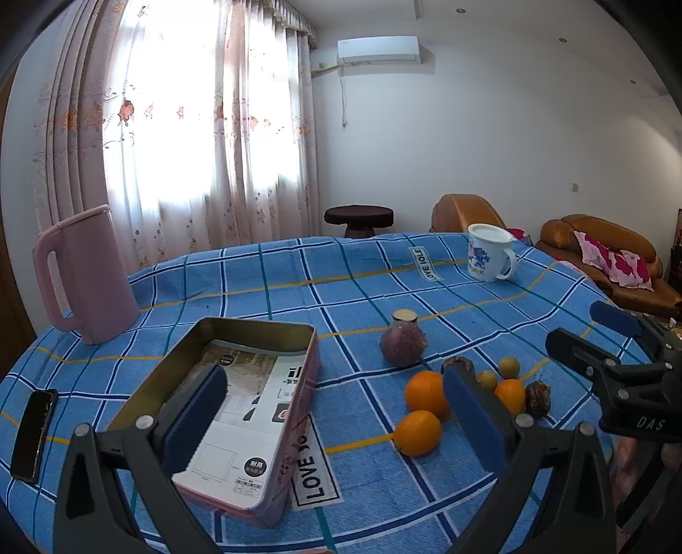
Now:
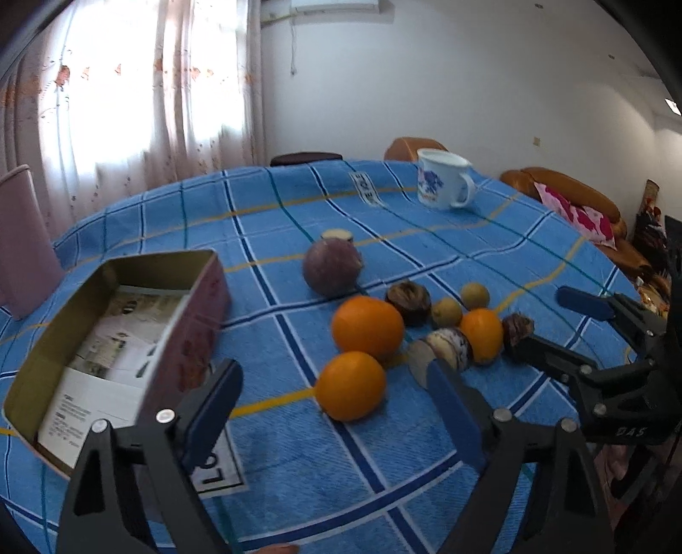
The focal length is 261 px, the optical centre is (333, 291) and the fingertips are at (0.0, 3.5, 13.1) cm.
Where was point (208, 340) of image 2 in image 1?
[310, 397]
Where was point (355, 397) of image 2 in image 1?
[421, 439]
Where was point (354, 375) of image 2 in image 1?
[421, 426]
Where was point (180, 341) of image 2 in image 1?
[299, 400]
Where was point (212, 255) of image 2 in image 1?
[312, 331]
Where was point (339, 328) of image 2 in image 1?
[410, 393]
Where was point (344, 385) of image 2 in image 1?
[414, 432]
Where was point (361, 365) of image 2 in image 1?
[426, 419]
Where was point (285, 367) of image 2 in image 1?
[369, 419]
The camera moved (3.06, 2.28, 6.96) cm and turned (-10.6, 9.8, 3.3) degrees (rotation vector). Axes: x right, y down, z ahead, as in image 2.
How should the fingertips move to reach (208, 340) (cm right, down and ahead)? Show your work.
In image 1: (310, 397)
Lens distortion: too large to triangulate
Depth by eye ~ 16.6 cm
Right of the camera ~ -8.8 cm
Down from the camera ~ 3.4 cm
Offset = (right, down, depth) - fingertips = (-8.8, 3.4, 16.6) - (0.0, 3.5, 13.1) = (-8.8, -0.1, 3.5) cm
If I closed now, would that point be between the fingertips? no
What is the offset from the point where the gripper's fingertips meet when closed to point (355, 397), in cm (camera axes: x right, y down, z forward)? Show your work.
In image 1: (421, 439)
Lens distortion: too large to triangulate
Depth by eye ~ 12.2 cm
Right of the camera ~ 1.1 cm
Down from the camera ~ 5.3 cm
Offset = (right, down, depth) - fingertips = (1.1, 5.3, 12.2) - (0.0, 3.5, 13.1) = (1.1, 1.8, -0.9) cm
If I closed now, would that point be between the fingertips? maybe
